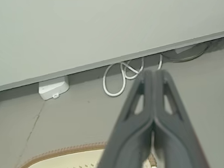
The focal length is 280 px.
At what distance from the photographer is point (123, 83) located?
2.845 feet

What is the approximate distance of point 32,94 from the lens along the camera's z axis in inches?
39.96

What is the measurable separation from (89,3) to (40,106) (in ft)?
1.311

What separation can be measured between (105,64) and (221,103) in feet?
1.210

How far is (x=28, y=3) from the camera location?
0.745 meters

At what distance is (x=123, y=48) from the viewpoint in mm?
819

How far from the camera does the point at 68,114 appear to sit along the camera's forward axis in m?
0.867

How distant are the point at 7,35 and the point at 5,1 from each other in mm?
109

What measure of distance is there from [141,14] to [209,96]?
11.13 inches

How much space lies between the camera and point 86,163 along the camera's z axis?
0.562m

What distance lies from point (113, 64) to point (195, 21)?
332 millimetres

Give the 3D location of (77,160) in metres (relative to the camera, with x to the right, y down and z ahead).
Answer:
(-0.064, 0.145, 0.560)

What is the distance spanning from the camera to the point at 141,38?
789 mm

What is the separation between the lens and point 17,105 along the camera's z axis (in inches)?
39.59

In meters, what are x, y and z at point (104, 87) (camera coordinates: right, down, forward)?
(-0.022, 0.010, 0.880)

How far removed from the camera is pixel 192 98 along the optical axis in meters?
0.725

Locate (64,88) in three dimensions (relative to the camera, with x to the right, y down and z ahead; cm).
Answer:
(-15.3, 1.4, 95.5)
